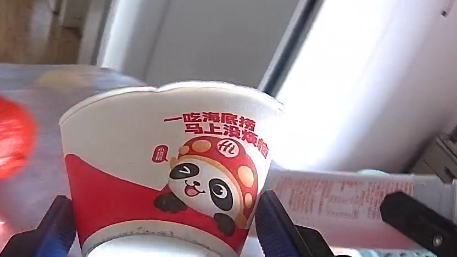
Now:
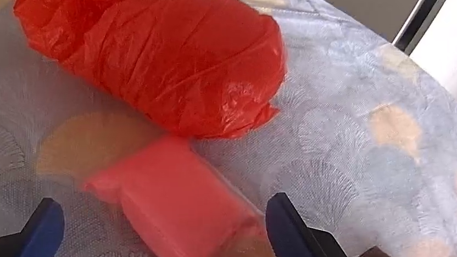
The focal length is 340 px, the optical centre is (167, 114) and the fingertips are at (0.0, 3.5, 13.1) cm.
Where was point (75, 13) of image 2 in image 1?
out of view
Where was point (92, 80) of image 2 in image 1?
out of view
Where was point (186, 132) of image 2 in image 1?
out of view
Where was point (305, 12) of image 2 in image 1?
[102, 89]
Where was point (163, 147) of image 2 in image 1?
out of view
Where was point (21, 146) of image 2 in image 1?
out of view
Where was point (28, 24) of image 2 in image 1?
out of view
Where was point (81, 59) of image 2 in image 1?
out of view
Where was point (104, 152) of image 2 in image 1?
out of view
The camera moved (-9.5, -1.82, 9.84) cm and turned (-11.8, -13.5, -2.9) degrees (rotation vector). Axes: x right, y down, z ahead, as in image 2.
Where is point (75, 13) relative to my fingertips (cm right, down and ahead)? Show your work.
Match in image 1: out of view, so can't triangulate
Estimated depth: about 13.8 cm
Right of the camera: about -4.0 cm
Down from the camera: about -4.4 cm
From the fingertips = (right, down, depth) - fingertips = (-4.0, -4.4, 13.8) - (0.0, 3.5, 13.1) = (-4.0, -7.9, 0.7) cm
Between the fingers? no
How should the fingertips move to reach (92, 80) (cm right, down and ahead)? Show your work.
Match in image 1: out of view, so can't triangulate
Estimated depth: about 14.1 cm
Right of the camera = (x - centre x) * depth / focal length = (92 - 167) * 14.1 / 340 = -3.1 cm
Down from the camera = (y - centre y) * depth / focal length = (80 - 114) * 14.1 / 340 = -1.4 cm
From the fingertips = (right, down, depth) - fingertips = (-3.1, -1.4, 14.1) - (0.0, 3.5, 13.1) = (-3.1, -4.9, 1.0) cm
Between the fingers? no
